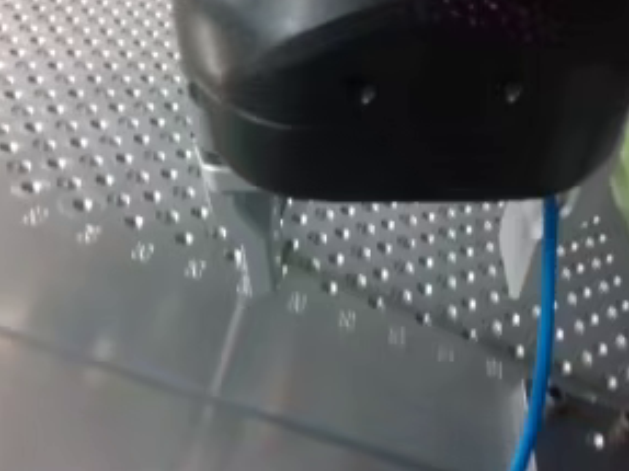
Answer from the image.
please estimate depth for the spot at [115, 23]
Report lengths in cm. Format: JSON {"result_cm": 41.0}
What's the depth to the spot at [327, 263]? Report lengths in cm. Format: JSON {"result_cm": 27.4}
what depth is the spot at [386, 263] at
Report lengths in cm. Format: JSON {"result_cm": 28.6}
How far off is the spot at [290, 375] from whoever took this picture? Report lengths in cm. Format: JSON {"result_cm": 21.9}
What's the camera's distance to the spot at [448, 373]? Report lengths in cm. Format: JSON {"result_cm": 24.1}
